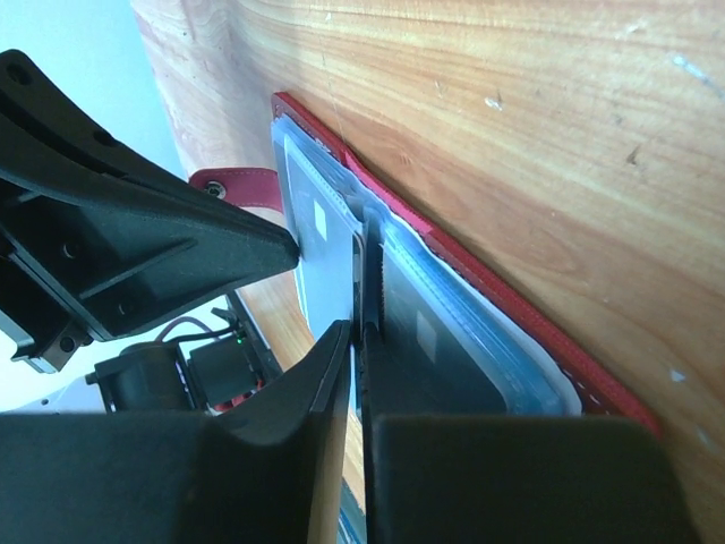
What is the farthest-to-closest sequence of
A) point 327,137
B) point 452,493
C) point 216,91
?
point 216,91 → point 327,137 → point 452,493

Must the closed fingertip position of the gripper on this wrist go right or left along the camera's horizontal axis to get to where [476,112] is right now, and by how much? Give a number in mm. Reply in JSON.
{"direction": "right", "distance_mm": 23}

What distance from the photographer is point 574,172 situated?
0.071m

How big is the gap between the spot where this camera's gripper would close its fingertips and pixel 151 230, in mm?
83

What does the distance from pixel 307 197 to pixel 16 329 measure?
0.380 ft

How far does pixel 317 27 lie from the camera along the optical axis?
13.1 cm

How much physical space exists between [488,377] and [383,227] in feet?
0.161

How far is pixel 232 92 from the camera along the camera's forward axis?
24.6cm

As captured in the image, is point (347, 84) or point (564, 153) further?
point (347, 84)

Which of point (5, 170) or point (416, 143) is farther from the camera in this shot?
point (5, 170)

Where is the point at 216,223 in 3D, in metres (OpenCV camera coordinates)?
(-0.051, -0.017, 0.171)

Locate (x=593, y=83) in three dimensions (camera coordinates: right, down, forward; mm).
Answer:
(30, -25, 63)

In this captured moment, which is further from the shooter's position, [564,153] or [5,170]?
[5,170]

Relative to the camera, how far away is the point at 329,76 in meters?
0.135

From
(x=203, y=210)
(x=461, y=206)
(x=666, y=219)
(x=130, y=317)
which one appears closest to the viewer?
(x=666, y=219)

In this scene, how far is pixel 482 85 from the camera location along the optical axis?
8.2 centimetres

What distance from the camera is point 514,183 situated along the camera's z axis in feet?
0.272

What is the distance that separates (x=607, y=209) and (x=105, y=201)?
0.152 m

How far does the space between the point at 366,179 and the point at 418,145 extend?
2.7 centimetres

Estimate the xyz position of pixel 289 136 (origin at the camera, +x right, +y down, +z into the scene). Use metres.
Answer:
(-0.024, -0.045, 0.161)

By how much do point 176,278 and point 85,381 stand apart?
1.039ft

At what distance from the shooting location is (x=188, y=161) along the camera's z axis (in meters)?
0.538

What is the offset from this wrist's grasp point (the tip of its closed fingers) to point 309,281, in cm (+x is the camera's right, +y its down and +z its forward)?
(-1.7, -1.5, 3.7)

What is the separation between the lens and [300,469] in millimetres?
68

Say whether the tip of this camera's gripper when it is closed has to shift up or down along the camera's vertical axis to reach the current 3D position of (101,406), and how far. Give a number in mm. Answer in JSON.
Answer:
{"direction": "down", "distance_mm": 99}

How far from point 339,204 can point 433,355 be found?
0.167 ft

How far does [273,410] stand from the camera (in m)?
0.080
